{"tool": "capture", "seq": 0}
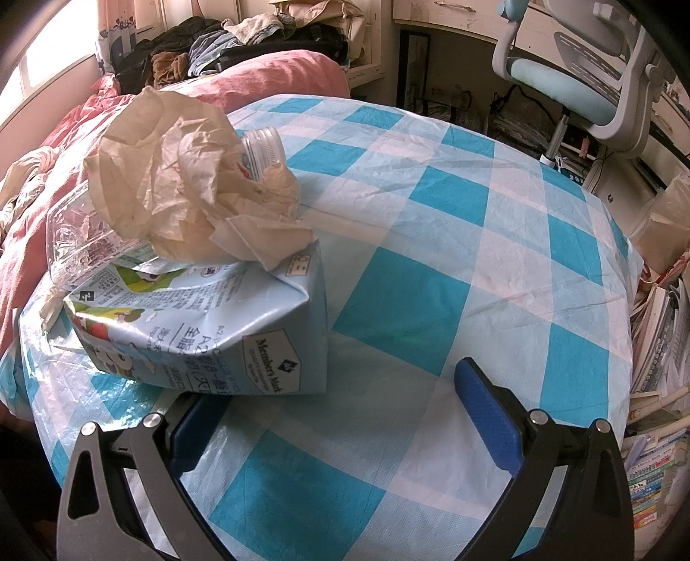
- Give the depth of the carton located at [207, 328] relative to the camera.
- ~7.3 cm
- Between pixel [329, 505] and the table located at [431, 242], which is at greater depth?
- The table located at [431, 242]
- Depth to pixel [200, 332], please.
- ~7.2 cm
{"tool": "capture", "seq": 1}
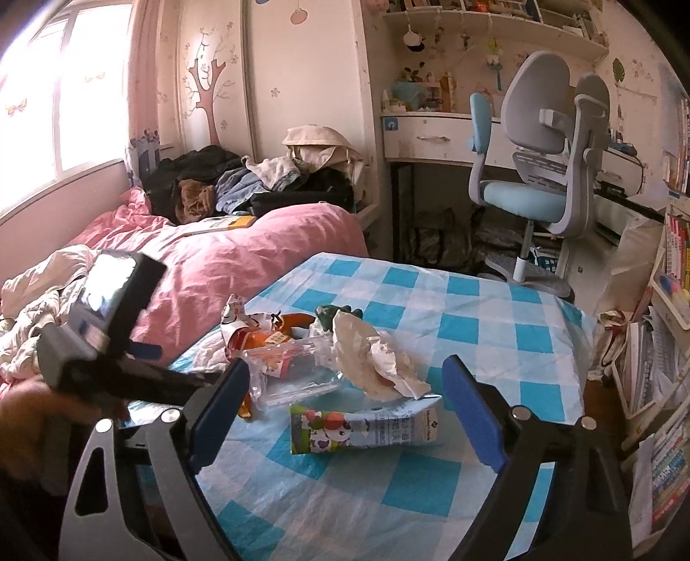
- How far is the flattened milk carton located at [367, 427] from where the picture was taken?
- ~17.7 cm
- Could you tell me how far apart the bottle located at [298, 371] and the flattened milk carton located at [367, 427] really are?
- ~11.9 cm
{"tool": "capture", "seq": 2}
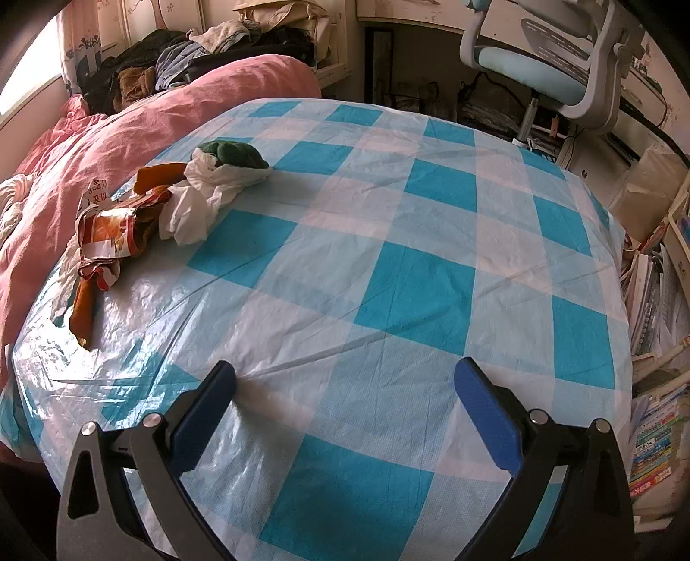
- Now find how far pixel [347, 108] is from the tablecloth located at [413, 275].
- ~26.0 cm
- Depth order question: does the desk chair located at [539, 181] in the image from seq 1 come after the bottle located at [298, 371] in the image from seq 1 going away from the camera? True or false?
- True
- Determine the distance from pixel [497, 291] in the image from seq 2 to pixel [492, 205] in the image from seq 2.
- ~8.0 cm
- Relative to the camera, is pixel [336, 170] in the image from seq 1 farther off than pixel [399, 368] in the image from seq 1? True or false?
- True
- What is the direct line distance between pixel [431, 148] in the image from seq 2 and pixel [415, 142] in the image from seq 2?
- ~1.7 cm
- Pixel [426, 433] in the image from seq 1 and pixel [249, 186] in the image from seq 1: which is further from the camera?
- Pixel [249, 186] in the image from seq 1
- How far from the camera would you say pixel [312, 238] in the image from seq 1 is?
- ~60.7 cm
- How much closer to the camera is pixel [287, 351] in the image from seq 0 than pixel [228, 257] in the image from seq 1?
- 41.5 cm
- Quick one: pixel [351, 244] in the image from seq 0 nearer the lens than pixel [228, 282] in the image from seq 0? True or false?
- False
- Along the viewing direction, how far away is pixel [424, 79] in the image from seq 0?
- ~98.7 cm
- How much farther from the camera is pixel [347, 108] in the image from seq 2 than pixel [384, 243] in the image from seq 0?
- 12.4 cm
